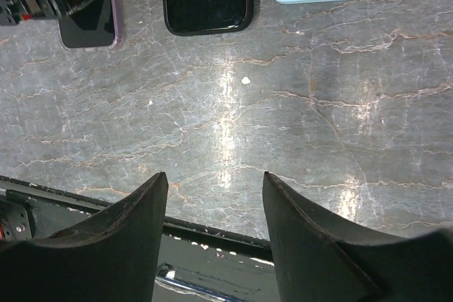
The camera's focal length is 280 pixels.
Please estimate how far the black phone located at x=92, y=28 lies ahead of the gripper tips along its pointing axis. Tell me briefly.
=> Still 175 mm.
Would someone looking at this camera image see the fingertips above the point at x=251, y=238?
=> Yes.
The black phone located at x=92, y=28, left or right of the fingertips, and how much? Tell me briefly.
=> It's 117 mm to the left.
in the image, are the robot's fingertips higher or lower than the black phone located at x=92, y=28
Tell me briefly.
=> In the image, the robot's fingertips appear lower than the black phone located at x=92, y=28.
